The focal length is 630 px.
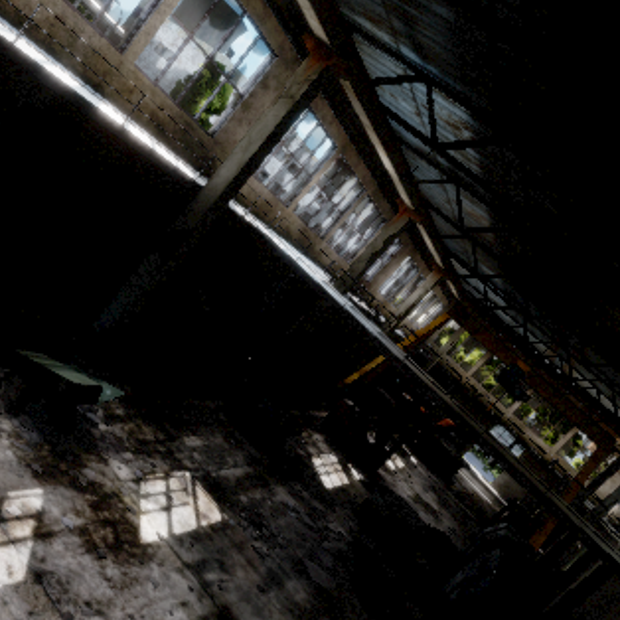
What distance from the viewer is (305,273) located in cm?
1692

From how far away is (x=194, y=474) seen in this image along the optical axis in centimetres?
1179

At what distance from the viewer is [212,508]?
1117 cm

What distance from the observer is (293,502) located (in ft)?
47.4

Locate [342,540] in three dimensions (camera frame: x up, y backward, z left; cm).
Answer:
(-560, -1478, -77)

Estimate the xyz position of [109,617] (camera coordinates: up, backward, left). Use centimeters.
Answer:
(-364, -694, 237)

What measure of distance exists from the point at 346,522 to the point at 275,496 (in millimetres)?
3048

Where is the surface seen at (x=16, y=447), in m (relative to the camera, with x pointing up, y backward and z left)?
(-1.94, -8.37, 4.09)

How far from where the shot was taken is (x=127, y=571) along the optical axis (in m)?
7.88

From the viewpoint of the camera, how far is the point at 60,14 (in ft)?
39.3

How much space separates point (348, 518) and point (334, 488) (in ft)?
4.58

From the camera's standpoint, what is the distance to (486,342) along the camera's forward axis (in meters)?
30.4

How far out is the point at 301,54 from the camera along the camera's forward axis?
695 inches

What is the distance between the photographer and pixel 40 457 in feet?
28.2

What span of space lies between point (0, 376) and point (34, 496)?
7.50 ft

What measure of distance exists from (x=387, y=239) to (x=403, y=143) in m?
3.64

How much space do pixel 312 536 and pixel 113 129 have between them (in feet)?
30.2
